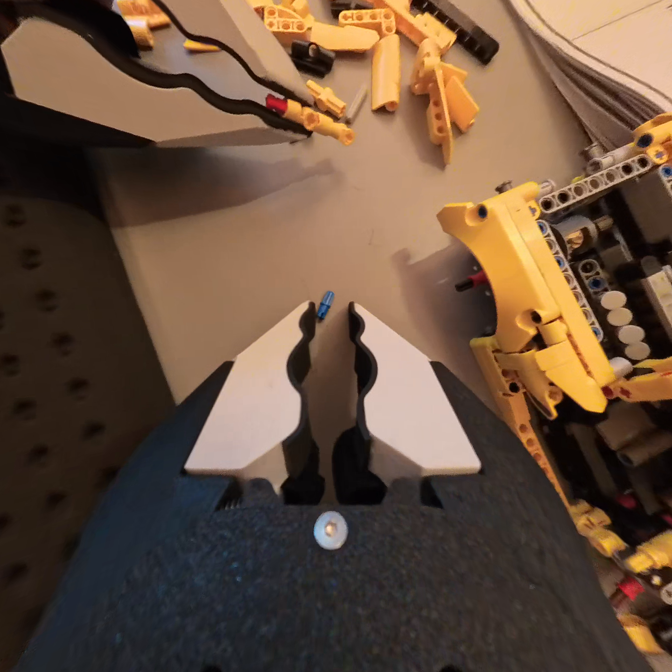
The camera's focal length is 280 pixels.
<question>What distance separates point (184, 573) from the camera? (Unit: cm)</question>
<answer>4.5 centimetres</answer>
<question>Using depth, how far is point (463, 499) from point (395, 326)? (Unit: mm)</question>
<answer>106 millimetres</answer>
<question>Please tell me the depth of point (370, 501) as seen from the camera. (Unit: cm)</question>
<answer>14.7 centimetres</answer>
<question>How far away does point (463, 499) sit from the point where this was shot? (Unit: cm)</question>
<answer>5.8 centimetres</answer>
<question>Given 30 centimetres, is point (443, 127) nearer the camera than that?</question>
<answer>yes</answer>
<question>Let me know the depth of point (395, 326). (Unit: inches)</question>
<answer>6.1 inches</answer>
